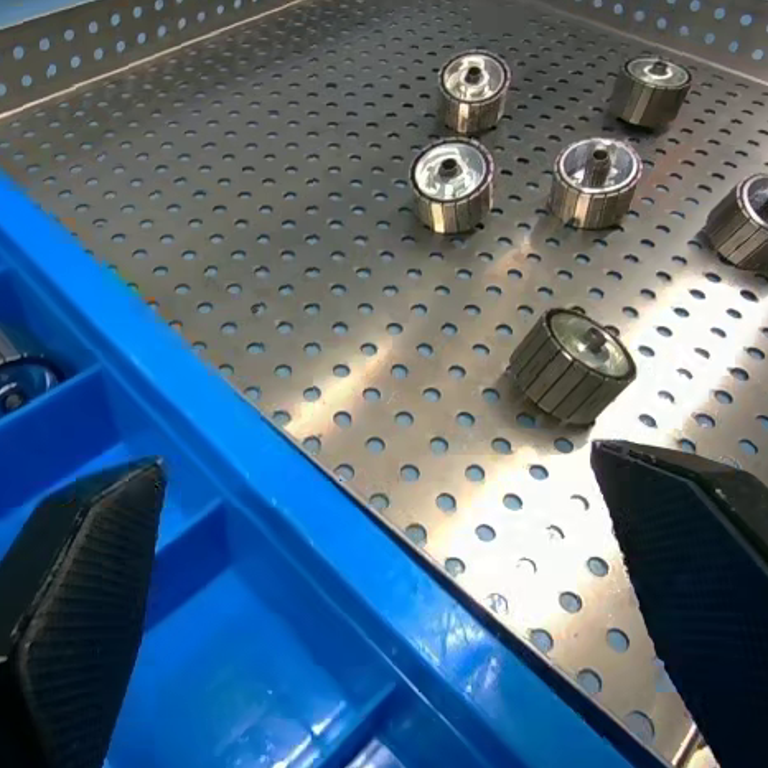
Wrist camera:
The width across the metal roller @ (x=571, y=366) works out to thirty-seven millimetres.
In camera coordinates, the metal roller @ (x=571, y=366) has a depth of two hundred twenty-three millimetres.
